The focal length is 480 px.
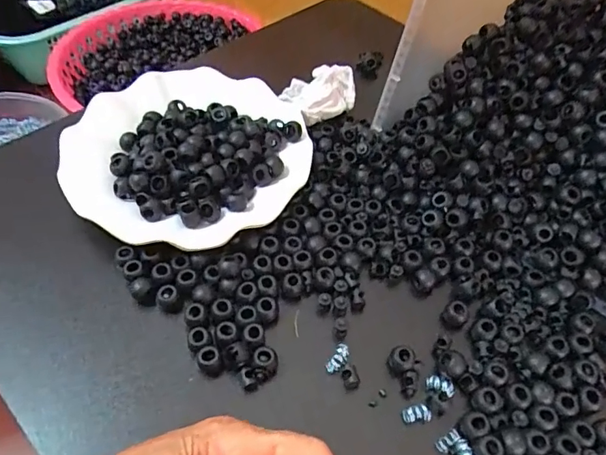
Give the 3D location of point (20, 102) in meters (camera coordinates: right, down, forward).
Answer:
(-0.424, -0.187, 0.717)

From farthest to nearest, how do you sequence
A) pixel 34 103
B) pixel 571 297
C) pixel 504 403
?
pixel 34 103 > pixel 571 297 > pixel 504 403

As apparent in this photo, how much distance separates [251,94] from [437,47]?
0.510 feet

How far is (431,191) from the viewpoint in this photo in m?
0.352

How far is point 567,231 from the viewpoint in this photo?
326mm

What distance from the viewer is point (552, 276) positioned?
320 millimetres

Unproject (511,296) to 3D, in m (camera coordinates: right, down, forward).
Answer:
(0.138, 0.045, 0.315)

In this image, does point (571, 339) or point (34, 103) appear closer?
point (571, 339)

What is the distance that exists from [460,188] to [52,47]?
26.31 inches

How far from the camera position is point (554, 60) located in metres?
0.344

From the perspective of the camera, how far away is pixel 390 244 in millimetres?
333

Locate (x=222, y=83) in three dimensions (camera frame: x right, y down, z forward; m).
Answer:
(-0.069, -0.124, 0.411)

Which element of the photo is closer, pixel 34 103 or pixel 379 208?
pixel 379 208

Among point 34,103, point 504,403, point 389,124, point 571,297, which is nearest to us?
point 504,403

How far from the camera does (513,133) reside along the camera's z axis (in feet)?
1.172

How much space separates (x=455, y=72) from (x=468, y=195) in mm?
92

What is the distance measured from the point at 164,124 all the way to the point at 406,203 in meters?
0.193

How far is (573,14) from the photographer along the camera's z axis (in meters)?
0.343

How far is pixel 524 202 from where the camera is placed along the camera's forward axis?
1.117 feet

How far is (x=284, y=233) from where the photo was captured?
1.097 ft

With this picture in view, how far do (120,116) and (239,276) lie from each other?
0.178m

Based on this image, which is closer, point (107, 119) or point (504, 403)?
point (504, 403)

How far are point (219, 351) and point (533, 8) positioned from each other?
0.342 metres
